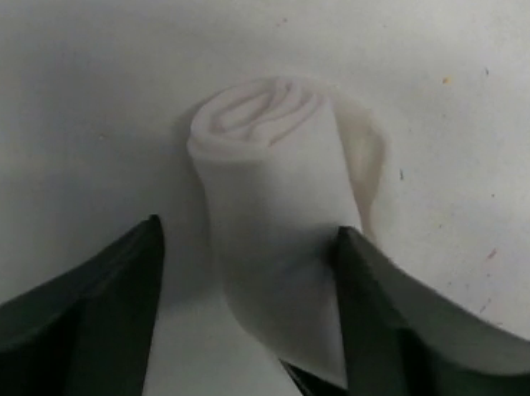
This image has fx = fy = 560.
The plain white fabric sock @ x=291, y=169, relative to the gripper: left side or right side?
The plain white fabric sock @ x=291, y=169 lies to the gripper's right.

